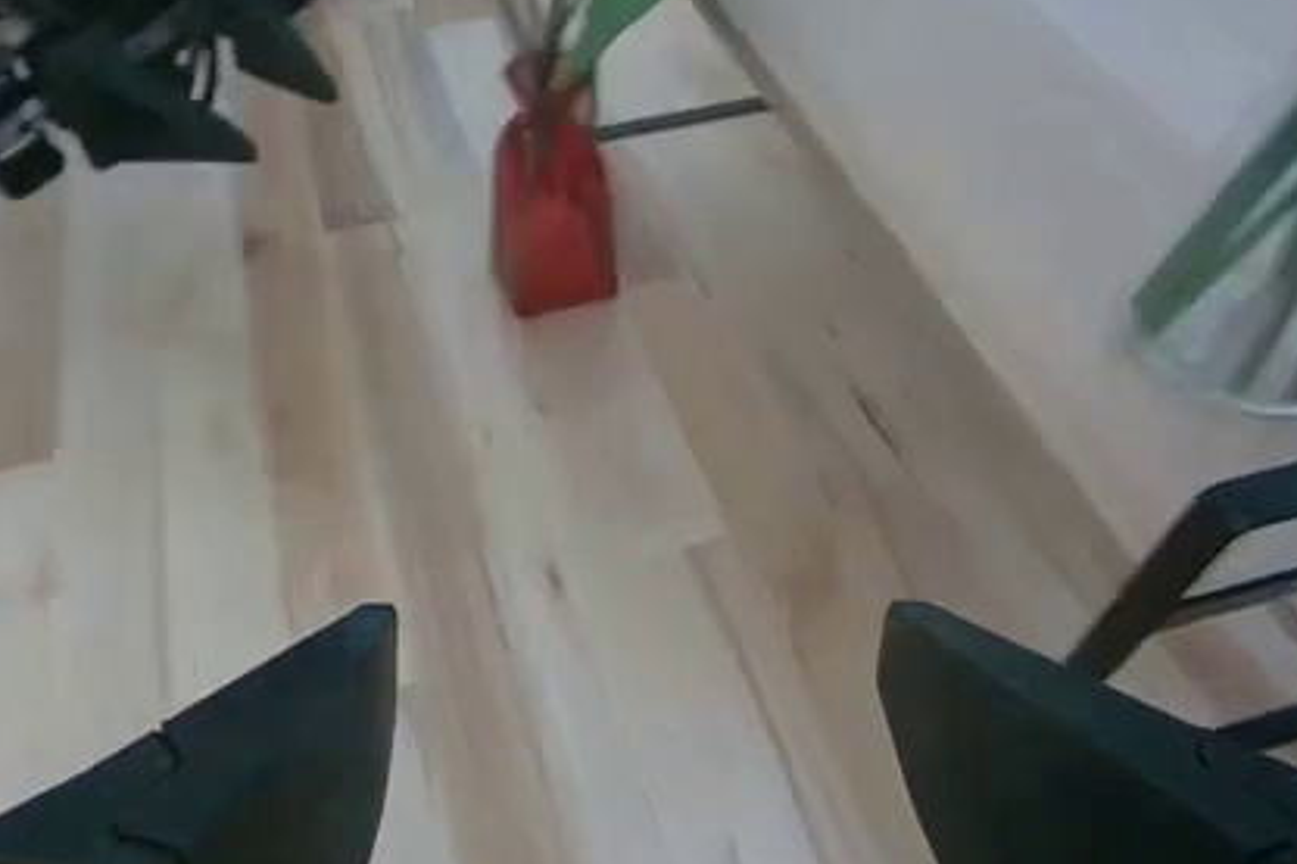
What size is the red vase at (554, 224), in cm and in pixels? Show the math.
Actual size ~ 10.2 cm
Edge pixels: (554, 88), (554, 310)
Size in pixels = 310 - 88 = 222 px
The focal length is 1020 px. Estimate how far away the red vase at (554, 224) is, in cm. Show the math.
Depth = focal length * actual size / size in pixels = 1020 * 10.2 / 222 = 46.9 cm
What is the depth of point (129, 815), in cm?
6.2
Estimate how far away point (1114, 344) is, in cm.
25.7
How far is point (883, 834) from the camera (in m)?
0.331
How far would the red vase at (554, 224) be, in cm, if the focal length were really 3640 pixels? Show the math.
Depth = focal length * actual size / size in pixels = 3640 * 10.2 / 222 = 167.2 cm
